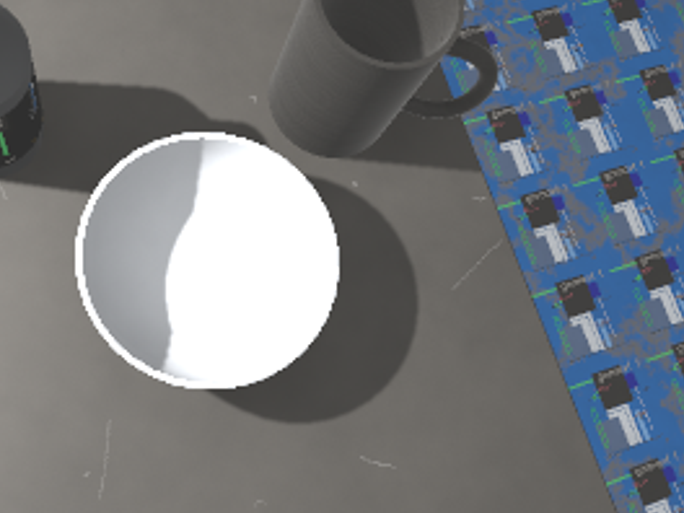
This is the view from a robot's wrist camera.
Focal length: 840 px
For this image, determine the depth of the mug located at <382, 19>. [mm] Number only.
472
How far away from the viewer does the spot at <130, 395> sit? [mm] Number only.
431
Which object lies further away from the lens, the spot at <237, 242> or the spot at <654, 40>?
spot at <654, 40>
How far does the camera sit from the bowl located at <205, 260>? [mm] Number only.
455
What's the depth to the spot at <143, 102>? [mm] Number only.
472
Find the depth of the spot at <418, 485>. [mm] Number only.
460
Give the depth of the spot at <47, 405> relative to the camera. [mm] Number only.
418
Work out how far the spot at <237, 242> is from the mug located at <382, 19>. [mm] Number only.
146
